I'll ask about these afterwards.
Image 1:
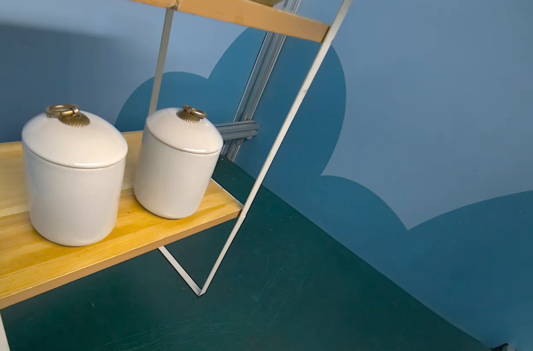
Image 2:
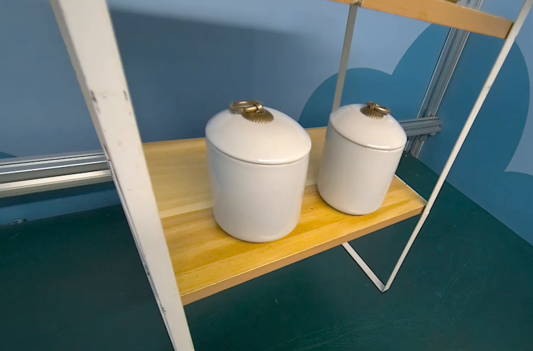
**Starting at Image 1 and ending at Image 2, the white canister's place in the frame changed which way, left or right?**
right

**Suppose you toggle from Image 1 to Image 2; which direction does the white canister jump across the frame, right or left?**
right

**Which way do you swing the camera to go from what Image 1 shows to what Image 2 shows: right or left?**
left

